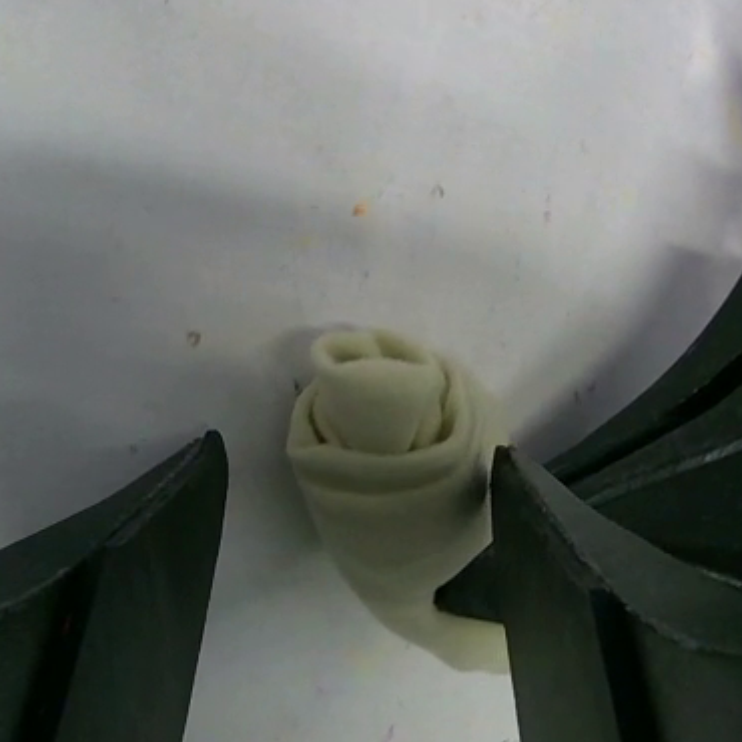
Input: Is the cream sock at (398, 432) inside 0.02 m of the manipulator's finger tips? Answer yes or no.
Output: Yes.
